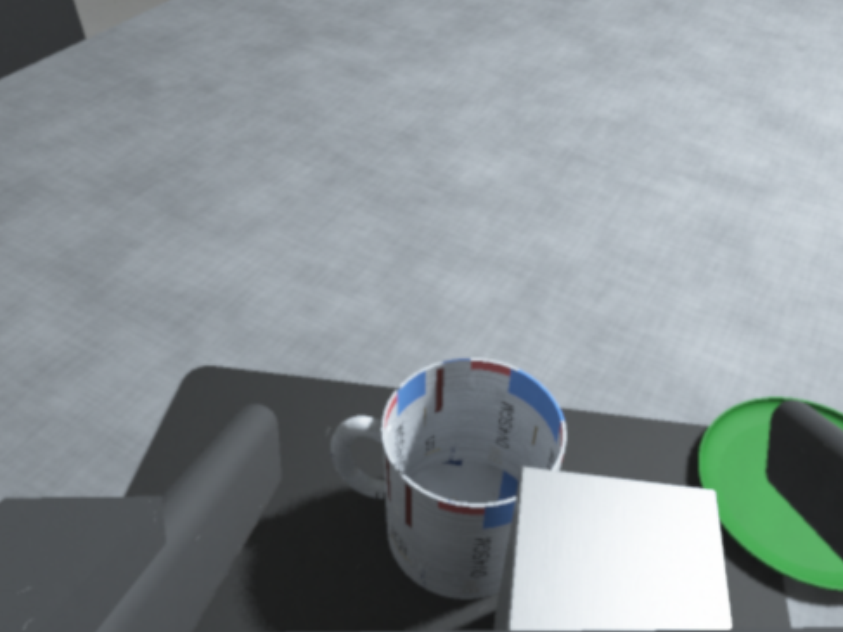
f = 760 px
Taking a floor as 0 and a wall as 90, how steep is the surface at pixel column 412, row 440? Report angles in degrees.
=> 90
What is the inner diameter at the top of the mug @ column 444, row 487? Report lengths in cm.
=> 8.4
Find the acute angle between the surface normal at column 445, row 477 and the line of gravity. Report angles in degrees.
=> 0
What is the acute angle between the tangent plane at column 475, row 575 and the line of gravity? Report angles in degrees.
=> 0
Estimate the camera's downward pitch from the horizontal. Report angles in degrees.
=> 45
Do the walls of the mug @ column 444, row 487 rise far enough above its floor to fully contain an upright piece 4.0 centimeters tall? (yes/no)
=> Yes
